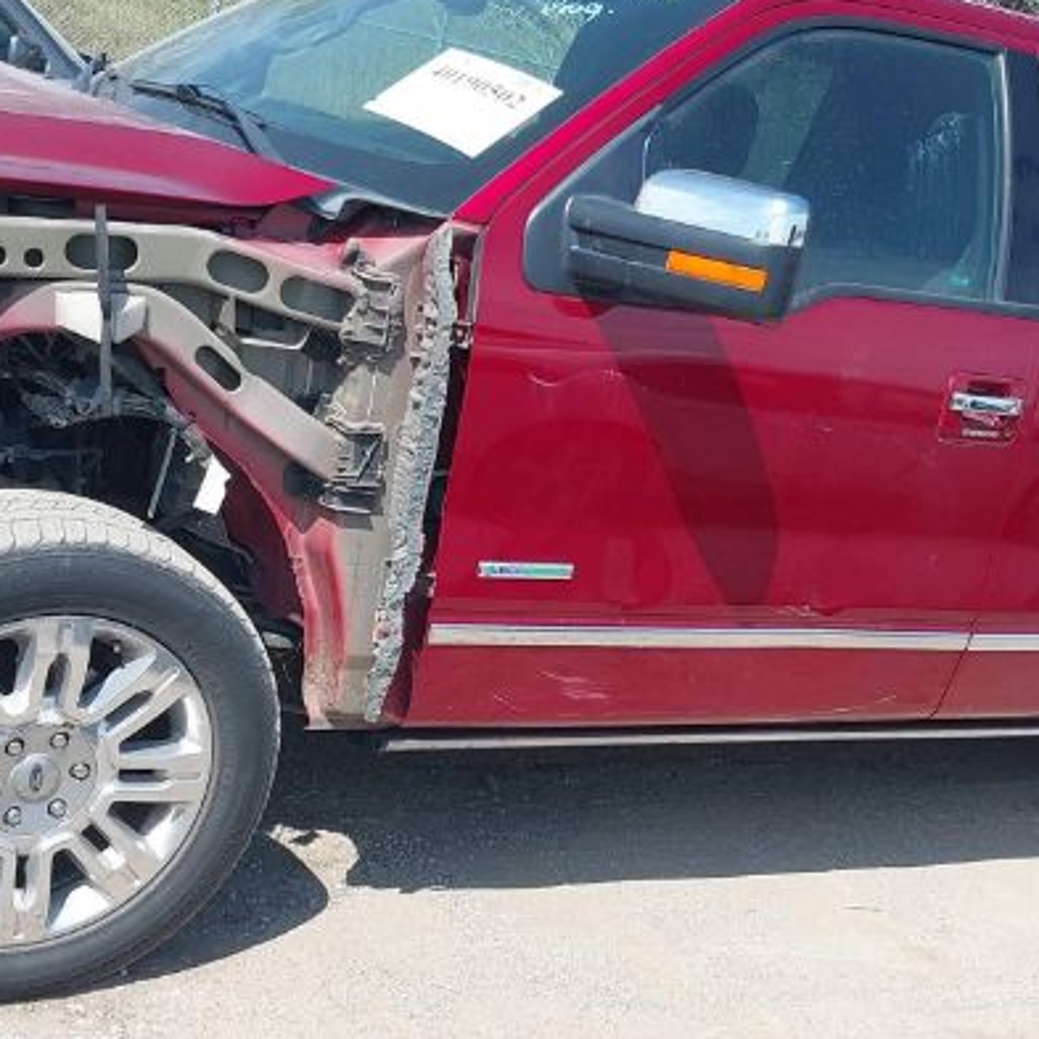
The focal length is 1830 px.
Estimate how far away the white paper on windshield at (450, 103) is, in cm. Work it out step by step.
Edge pixels: (364, 106), (562, 93)
Actual span ~ 39.5 cm
Apparent span = sqrt((562 - 364)**2 + (106 - 93)**2) = 198 px
Depth = focal length * actual span / apparent span = 1830 * 39.5 / 198 = 365.1 cm
